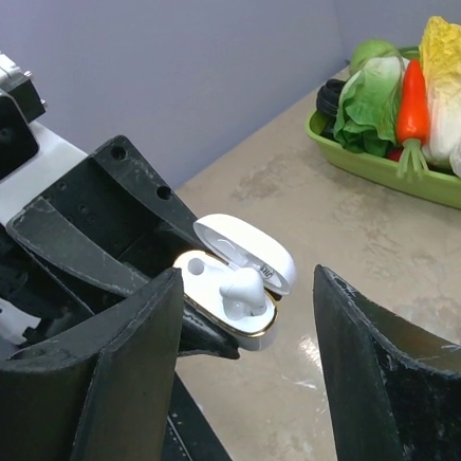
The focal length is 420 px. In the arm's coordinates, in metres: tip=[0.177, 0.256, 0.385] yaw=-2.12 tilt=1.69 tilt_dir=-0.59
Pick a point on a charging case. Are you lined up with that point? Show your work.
Charging case: pixel (240, 245)
Going straight down, the gripper lands at: (263, 306)
Gap right in the picture ≈ -0.005 m
Gap up in the picture ≈ 0.022 m
Picture right, in the arm's axes = (cos(yaw), sin(yaw)) = (cos(-2.12), sin(-2.12)) = (-0.522, -0.853)
Picture up, in the arm's axes = (-sin(yaw), cos(yaw)) = (0.853, -0.522)
Move = gap right × picture right + gap up × picture up = -0.005 × (-0.522, -0.853) + 0.022 × (0.853, -0.522) = (0.021, -0.007) m
New position = tip + move = (0.177, 0.256) + (0.021, -0.007) = (0.198, 0.249) m
Distance to move = √(0.021² + (-0.007)²) = 0.022 m
Lined up (within 0.02 m)? 0.022 ≥ 0.02, so no
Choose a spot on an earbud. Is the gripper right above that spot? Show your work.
Earbud: pixel (240, 290)
Going straight down, the gripper lands at: (263, 306)
Gap right in the picture ≈ -0.008 m
Gap up in the picture ≈ 0.005 m
Picture right, in the arm's axes = (cos(yaw), sin(yaw)) = (cos(-2.12), sin(-2.12)) = (-0.522, -0.853)
Picture up, in the arm's axes = (-sin(yaw), cos(yaw)) = (0.853, -0.522)
Move = gap right × picture right + gap up × picture up = -0.008 × (-0.522, -0.853) + 0.005 × (0.853, -0.522) = (0.008, 0.004) m
New position = tip + move = (0.177, 0.256) + (0.008, 0.004) = (0.185, 0.260) m
Distance to move = √(0.008² + 0.004²) = 0.009 m
Lined up (within 0.02 m)? 0.009 < 0.02, so yes
